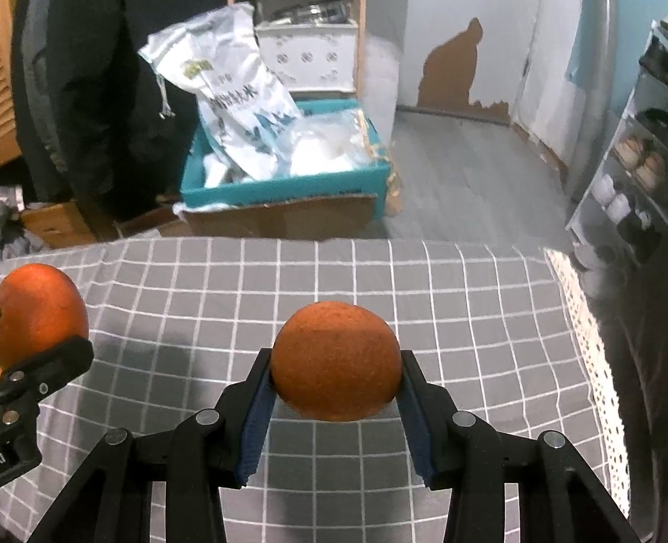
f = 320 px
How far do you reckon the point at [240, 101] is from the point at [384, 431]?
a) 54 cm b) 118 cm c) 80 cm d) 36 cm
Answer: a
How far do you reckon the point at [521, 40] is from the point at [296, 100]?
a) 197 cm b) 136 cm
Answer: b
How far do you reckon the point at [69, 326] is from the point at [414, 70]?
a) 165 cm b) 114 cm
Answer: a
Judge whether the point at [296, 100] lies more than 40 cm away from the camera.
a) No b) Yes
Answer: b
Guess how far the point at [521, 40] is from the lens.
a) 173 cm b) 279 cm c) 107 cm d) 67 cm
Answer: c
